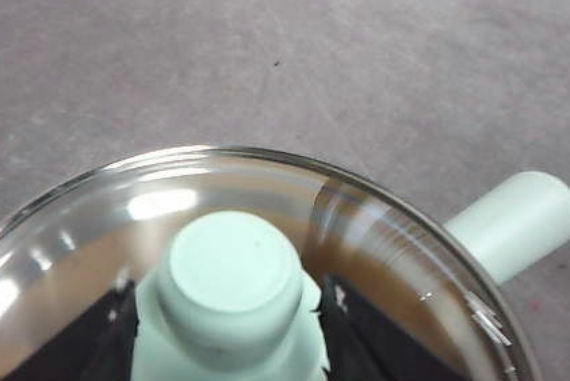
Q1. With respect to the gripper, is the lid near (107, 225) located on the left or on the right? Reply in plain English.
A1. Left, judging by the image.

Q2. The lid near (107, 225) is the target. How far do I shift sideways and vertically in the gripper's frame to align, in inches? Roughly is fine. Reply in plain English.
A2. Move the gripper 2 in left and 1 in down.

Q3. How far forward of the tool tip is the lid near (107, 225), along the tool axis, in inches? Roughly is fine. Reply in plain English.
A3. Estimated 3 in.

